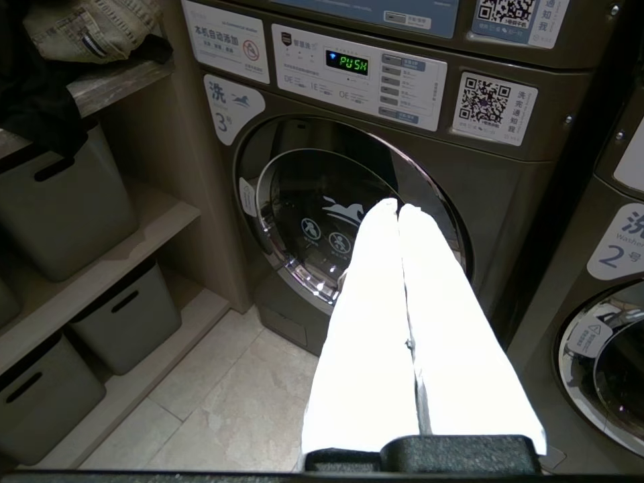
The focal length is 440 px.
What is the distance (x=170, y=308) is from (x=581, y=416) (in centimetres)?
110.9

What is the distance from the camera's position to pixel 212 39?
2.543 feet

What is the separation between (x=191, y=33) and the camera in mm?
798

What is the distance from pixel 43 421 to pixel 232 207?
0.704 m

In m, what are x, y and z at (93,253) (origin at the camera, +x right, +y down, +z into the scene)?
(-0.525, 0.028, 1.070)

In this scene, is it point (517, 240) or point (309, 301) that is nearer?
point (517, 240)

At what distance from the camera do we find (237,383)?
4.402 feet

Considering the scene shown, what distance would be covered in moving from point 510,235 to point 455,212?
9.9cm

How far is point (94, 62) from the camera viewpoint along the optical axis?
78.8 centimetres

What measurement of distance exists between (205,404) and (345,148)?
2.980ft

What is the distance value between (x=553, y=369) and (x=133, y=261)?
3.141ft

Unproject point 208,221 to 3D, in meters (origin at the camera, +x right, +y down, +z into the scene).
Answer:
(-0.297, -0.056, 1.210)

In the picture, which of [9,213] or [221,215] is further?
[221,215]

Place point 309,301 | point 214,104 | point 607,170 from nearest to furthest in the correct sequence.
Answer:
point 607,170
point 214,104
point 309,301

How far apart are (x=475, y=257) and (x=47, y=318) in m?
0.896

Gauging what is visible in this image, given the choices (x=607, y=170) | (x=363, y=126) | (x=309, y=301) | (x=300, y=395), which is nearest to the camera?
(x=607, y=170)

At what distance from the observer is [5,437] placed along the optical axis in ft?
3.547

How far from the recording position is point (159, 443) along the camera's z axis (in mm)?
1235

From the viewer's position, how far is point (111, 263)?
3.558 feet

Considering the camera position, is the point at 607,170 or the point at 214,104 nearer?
the point at 607,170

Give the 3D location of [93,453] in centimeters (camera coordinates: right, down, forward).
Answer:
(-60.7, 56.7, 123.0)

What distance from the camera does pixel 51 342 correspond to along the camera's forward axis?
1.080 m

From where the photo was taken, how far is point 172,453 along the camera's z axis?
1.215 meters
